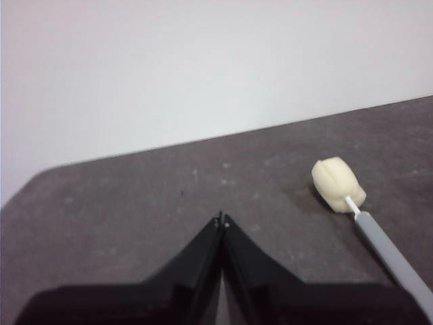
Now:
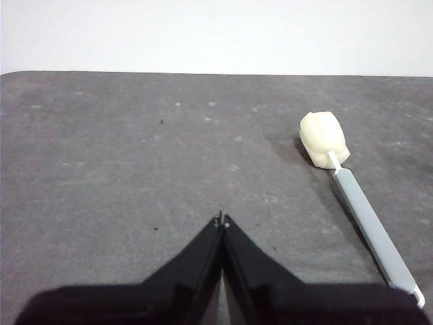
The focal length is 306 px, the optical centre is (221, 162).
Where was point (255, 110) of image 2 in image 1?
[268, 163]
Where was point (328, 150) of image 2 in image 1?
[343, 195]
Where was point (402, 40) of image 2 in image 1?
[397, 69]
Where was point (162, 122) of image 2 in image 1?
[182, 193]
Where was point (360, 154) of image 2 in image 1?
[379, 191]
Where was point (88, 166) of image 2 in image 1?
[121, 250]
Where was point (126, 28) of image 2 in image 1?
[139, 112]
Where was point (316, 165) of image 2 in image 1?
[336, 211]
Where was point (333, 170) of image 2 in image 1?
[353, 214]
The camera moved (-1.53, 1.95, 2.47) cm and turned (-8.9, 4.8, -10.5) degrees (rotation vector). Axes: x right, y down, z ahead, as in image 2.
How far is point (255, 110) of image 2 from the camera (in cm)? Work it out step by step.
Same point in image 1: (268, 163)
Lens distortion: small
Without the rotation = (268, 163) rotated by (8.9, -4.8, 10.5) degrees = (246, 122)
Parallax in y = 122 - 110 = 12 px
Pixels from centre = 122 - 162 = -40 px
Depth = (focal length · move down - pixels from centre · move ahead) / parallax = (306 · 1.95 - (-40) · 2.47) / 12 = (596.7 - (-98.8)) / 12 = 695.5 / 12 = 58.0 cm
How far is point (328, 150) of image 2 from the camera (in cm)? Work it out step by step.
Same point in image 1: (343, 195)
Lens distortion: small
Without the rotation = (343, 195) rotated by (8.9, -4.8, 10.5) degrees = (310, 166)
Parallax in x = 310 - 328 = -18 px
Pixels from centre = 310 - 221 = 89 px
Depth = (focal length · move right - pixels from centre · move ahead) / parallax = (306 · (-1.53) - 89 · 2.47) / (-18) = (-468.18 - 219.83) / (-18) = -688.01 / (-18) = 38.2 cm
